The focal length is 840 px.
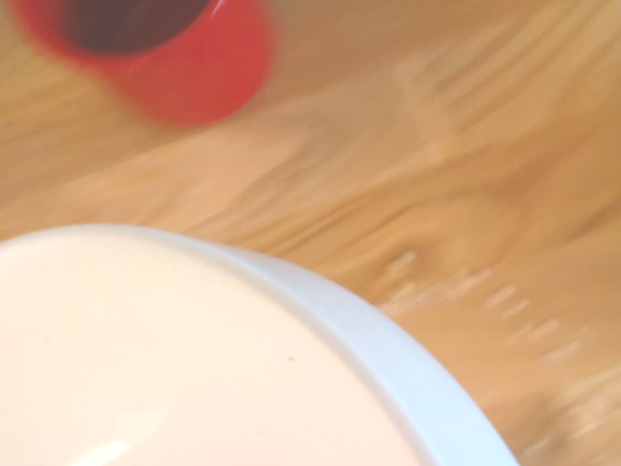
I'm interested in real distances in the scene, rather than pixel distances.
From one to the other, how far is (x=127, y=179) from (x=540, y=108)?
17.8cm

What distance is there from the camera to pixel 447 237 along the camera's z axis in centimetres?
33.4

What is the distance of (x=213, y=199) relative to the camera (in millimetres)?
359

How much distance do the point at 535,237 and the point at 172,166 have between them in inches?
6.16

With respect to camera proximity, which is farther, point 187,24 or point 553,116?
point 187,24

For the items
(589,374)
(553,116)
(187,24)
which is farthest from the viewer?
(187,24)

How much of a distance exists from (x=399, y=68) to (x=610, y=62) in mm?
85

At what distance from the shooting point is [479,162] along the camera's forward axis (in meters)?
0.34

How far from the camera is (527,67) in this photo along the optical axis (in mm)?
346

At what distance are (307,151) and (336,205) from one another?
28 millimetres

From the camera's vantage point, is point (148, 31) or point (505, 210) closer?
point (505, 210)

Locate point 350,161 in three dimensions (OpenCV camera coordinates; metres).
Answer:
(0.017, -0.030, 0.351)

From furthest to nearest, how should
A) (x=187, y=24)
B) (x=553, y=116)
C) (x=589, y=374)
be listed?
(x=187, y=24), (x=553, y=116), (x=589, y=374)

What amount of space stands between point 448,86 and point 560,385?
5.05 inches

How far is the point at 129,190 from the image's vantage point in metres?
0.37

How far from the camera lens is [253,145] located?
0.36 metres

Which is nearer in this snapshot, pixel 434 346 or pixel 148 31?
pixel 434 346

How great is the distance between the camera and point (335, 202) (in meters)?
0.35

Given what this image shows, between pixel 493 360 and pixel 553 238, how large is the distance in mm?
53

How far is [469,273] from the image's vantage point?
0.33 m

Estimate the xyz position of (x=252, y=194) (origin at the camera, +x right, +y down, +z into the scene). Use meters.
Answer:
(-0.025, -0.017, 0.356)

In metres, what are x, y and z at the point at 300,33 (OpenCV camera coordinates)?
(-0.004, -0.089, 0.371)

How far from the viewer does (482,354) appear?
31.9 cm
